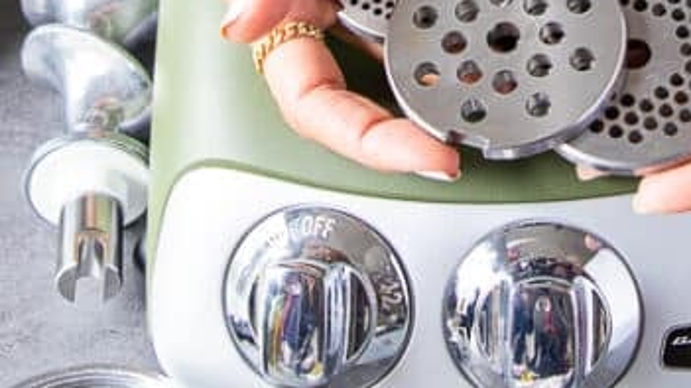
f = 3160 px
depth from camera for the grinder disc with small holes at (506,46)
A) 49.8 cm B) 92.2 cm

B

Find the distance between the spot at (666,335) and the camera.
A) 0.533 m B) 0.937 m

B

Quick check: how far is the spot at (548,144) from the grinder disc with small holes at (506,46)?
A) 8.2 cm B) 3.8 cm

B

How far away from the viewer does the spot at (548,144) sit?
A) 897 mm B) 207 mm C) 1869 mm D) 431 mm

A

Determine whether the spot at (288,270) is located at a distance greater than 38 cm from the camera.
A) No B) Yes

B

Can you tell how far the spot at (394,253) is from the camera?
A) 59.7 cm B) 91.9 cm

B

